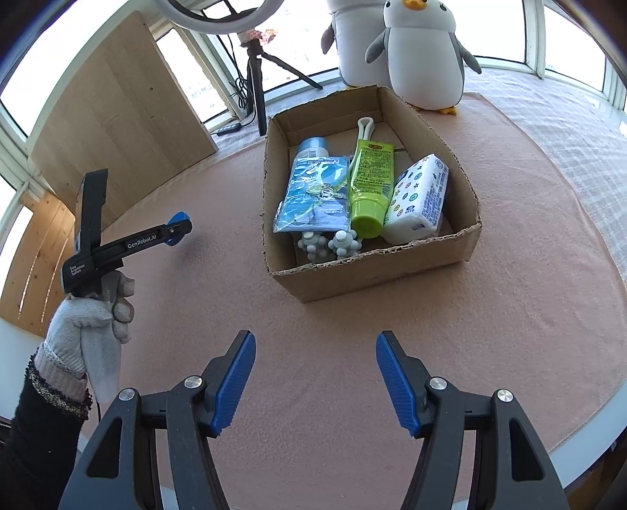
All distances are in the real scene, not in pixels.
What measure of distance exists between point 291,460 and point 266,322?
0.13 metres

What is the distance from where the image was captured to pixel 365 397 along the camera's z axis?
17.0 cm

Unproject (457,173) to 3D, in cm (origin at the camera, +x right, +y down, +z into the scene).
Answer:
(11.9, -8.2, 16.4)

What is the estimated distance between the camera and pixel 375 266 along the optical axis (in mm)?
163

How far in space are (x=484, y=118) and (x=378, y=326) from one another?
1.203 feet

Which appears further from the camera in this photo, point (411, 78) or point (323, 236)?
point (411, 78)

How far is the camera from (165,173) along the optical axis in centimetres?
44.1

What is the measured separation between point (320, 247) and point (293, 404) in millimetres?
133

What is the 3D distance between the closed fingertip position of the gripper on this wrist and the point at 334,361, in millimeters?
73

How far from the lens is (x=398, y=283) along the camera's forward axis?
201mm

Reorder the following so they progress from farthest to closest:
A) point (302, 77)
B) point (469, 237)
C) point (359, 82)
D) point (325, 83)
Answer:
point (325, 83) > point (302, 77) > point (359, 82) > point (469, 237)

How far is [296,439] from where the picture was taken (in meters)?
0.17

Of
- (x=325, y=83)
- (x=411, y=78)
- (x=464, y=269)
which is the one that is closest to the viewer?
(x=464, y=269)

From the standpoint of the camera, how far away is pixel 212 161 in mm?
413

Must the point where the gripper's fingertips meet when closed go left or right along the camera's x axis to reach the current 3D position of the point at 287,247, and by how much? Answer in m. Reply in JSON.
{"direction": "left", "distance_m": 0.026}

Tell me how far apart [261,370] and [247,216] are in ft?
0.62

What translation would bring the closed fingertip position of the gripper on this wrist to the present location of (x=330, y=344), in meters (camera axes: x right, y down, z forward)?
(0.012, 0.024, 0.069)

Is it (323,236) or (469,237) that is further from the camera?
(323,236)

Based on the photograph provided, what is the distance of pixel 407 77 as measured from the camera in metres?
0.24

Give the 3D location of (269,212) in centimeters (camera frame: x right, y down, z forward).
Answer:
(-4.0, -5.2, 20.5)

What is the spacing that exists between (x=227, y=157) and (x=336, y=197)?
0.30 m

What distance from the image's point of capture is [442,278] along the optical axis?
0.623ft

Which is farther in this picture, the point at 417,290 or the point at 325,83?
the point at 325,83

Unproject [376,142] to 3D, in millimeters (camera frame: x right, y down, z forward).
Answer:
(74, -155, 254)

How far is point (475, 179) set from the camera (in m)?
0.22

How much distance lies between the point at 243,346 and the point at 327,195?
0.477 feet

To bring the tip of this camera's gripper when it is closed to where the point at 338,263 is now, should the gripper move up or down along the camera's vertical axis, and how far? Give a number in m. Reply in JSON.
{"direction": "up", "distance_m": 0.042}
